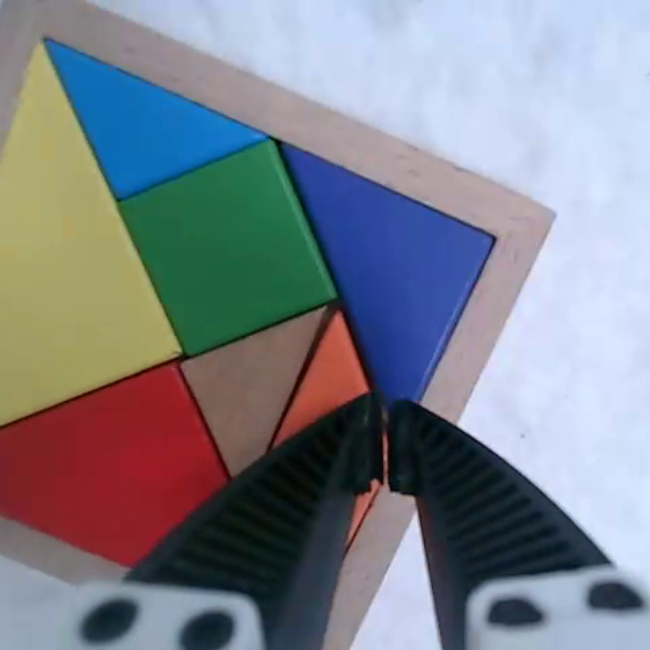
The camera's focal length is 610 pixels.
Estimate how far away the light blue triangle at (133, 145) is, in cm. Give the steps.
Physical size ≈ 2.2 cm
Edge pixels: (113, 189), (160, 87)
Size in pixels = √((160 − 113)² + (189 − 87)²) = 112 px
Depth = focal length × physical size ÷ size in pixels = 610 × 2.2 ÷ 112 = 12.0 cm
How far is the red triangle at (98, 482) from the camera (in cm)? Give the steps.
Physical size ≈ 5.0 cm
Edge pixels: (10, 518), (211, 438)
Size in pixels = √((211 − 10)² + (518 − 438)²) = 216 px
Depth = focal length × physical size ÷ size in pixels = 610 × 5.0 ÷ 216 = 14.1 cm
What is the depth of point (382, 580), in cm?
14.3
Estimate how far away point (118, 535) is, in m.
0.14
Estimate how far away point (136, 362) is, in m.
0.13
